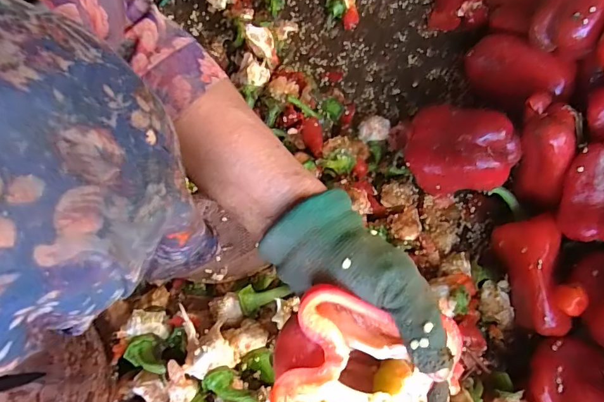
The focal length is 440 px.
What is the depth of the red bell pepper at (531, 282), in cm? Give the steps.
Edges: (521, 220), (552, 336)
Real size ~ 11.3 cm
Apparent size = sqrt((552 - 521)**2 + (336 - 220)**2) = 120 px
Depth = focal length * real size / apparent size = 440 * 11.3 / 120 = 41.4 cm
